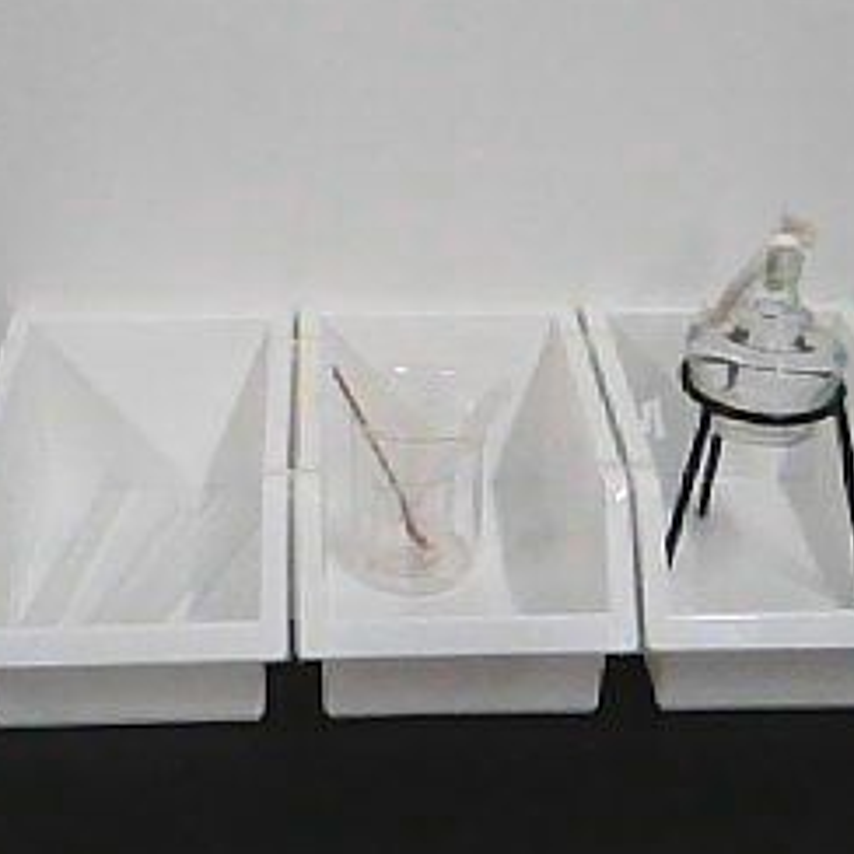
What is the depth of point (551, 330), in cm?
95.3
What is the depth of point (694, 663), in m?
0.789
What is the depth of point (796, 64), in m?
0.906
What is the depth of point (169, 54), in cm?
89.3
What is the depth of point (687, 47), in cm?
89.9
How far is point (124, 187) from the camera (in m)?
0.922
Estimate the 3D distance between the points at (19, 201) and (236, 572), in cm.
23.0
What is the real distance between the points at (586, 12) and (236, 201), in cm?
21.2
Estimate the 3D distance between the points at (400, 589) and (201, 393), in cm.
16.0
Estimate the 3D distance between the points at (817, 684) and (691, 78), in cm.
31.6
